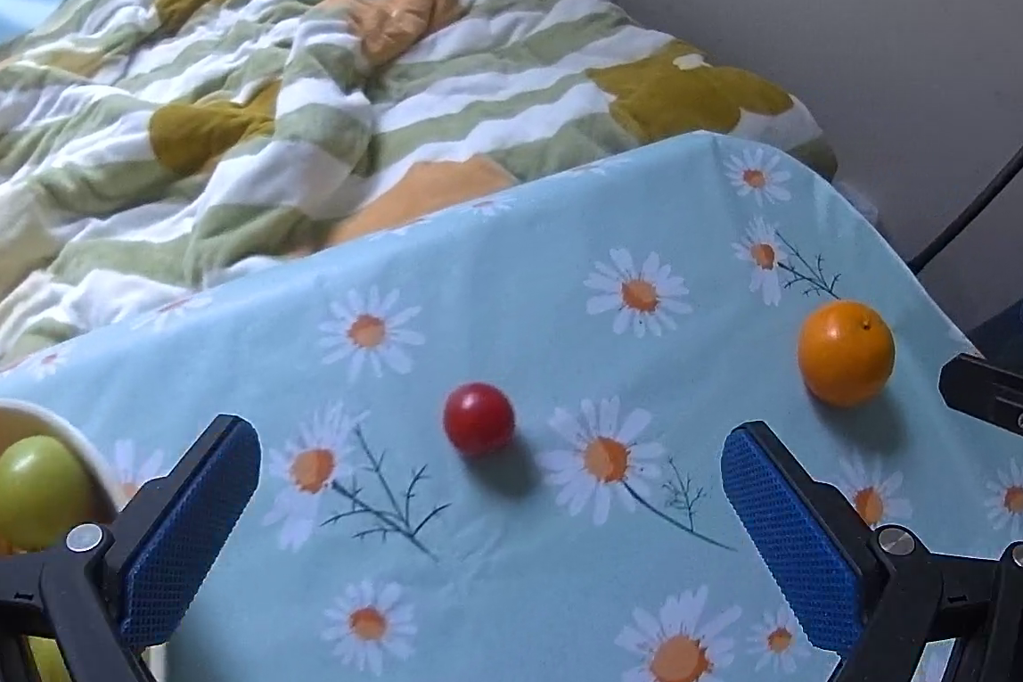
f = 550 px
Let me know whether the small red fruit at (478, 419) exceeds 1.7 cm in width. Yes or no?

yes

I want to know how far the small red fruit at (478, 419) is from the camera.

22.3 cm

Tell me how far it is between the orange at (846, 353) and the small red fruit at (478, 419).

18.6 cm

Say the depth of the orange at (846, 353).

23.5 cm

